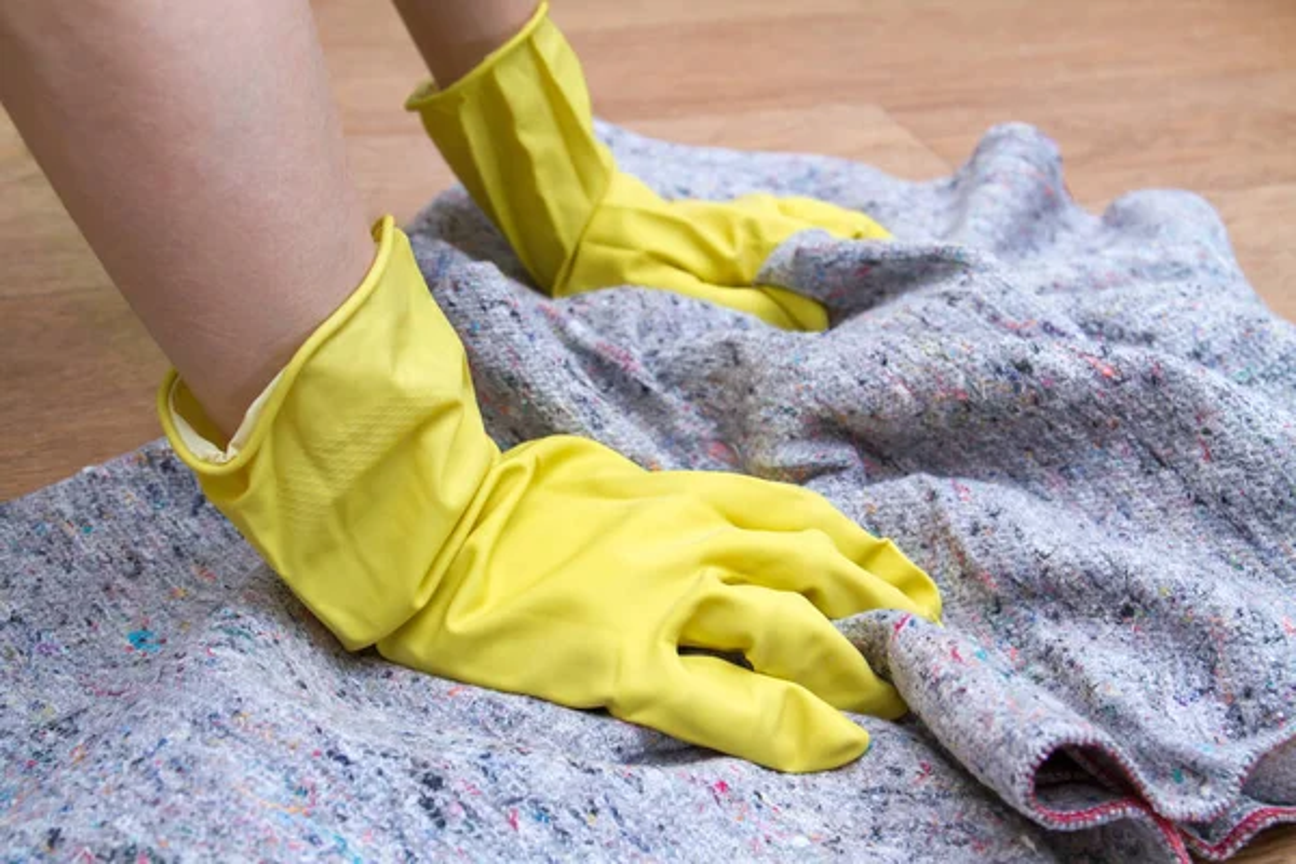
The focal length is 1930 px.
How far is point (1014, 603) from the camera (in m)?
0.658
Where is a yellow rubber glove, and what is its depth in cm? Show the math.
Position in the image: (547, 545)
Edge pixels: (165, 383), (903, 707)
Apparent size = √((903 - 165)² + (707 - 383)²) = 806 px
Actual size ≈ 25.6 cm
Distance = focal length × actual size / apparent size = 1930 × 25.6 / 806 = 61.3 cm
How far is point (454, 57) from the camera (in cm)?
80.9
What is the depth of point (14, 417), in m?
0.805
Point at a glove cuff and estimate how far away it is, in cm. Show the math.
Position in the image: (357, 452)
Edge pixels: (322, 621), (400, 232)
Apparent size = √((400 - 322)² + (621 - 232)²) = 397 px
Actual size ≈ 12.2 cm
Distance = focal length × actual size / apparent size = 1930 × 12.2 / 397 = 59.3 cm
